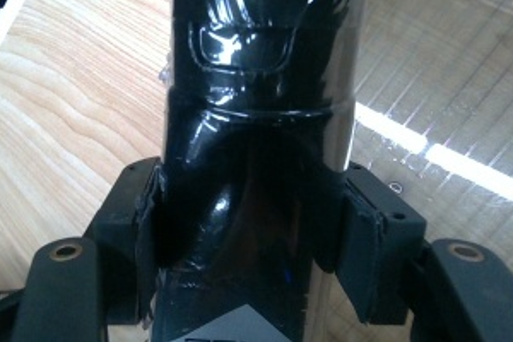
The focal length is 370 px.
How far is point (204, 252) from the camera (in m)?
0.08
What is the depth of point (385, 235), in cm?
7.1
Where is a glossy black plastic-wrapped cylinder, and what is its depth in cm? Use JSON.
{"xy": [259, 125], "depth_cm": 7.0}
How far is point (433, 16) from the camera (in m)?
0.19
